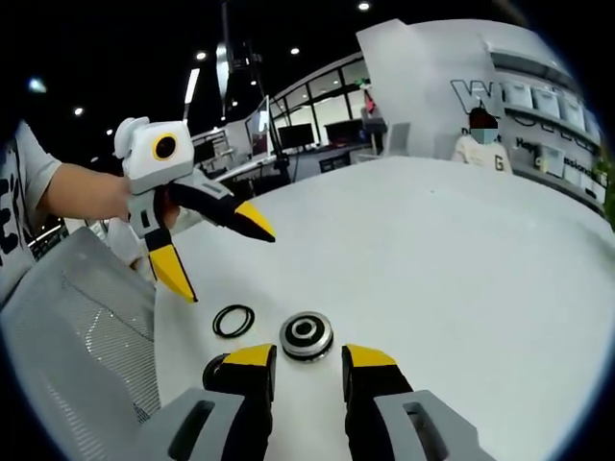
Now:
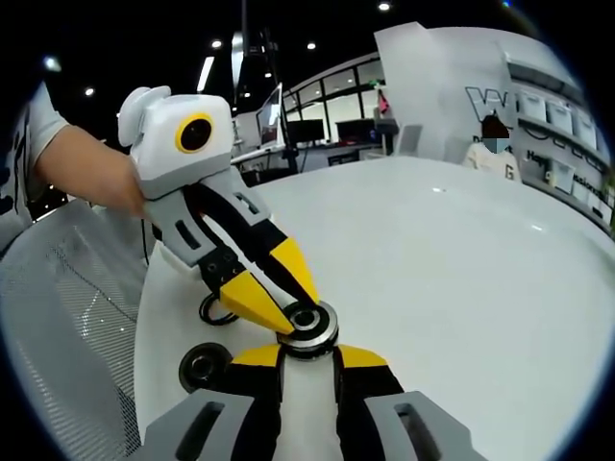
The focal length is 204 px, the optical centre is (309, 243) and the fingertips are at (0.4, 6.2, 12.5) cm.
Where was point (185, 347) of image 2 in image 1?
[205, 360]
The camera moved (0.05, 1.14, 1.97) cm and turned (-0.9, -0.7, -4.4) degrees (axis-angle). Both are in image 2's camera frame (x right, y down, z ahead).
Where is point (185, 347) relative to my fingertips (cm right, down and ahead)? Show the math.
In image 1: (205, 360)
Lens distortion: significant, but it mostly cancels in the depth
Corrected for the turn = (205, 360) rotated by (0.9, 0.7, 4.4) degrees = (201, 347)
Shift in x = 201 − 185 = 16 px
Pixels from centre = 201 − 309 = -108 px
Depth = (focal length × move right − pixels from centre × move ahead) ÷ shift = (204 × 0.05 − (-108) × 1.97) ÷ 16 = (10.2 − (-212.76)) ÷ 16 = 222.96 ÷ 16 = 13.9 cm
Right of the camera ≈ -10.9 cm
Down from the camera ≈ 9.2 cm
Offset = (right, down, depth) − fingertips = (-10.9, 9.2, 13.9) − (0.4, 6.2, 12.5) = (-11.3, 3.0, 1.4) cm
Between the fingers? no
